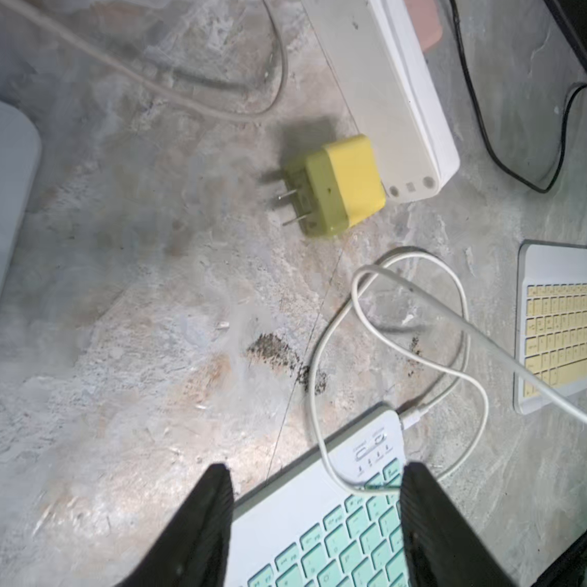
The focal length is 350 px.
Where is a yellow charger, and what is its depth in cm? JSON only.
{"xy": [332, 178], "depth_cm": 17.5}
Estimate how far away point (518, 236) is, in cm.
31.5
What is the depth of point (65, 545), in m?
0.146
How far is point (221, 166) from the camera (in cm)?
17.3
